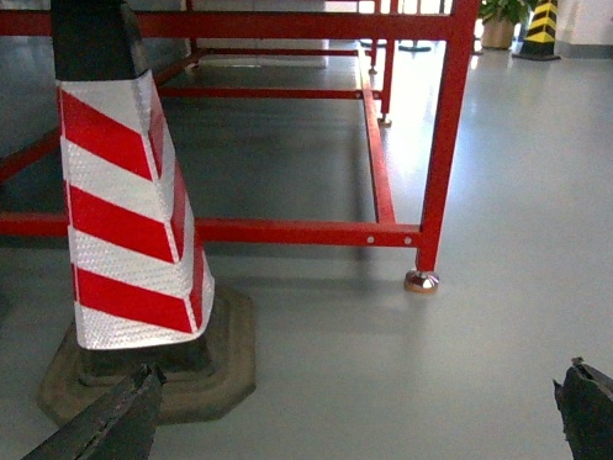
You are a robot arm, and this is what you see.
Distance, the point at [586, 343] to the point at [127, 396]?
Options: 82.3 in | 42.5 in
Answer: 42.5 in
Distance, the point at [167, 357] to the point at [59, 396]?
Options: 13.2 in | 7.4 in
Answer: 7.4 in
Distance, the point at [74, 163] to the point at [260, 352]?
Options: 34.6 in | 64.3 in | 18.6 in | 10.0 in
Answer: 18.6 in
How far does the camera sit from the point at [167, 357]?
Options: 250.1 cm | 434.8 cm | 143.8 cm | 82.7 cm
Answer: 82.7 cm
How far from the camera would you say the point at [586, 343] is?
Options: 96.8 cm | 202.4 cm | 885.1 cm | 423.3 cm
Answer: 96.8 cm
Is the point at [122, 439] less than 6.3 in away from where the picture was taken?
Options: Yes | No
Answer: Yes
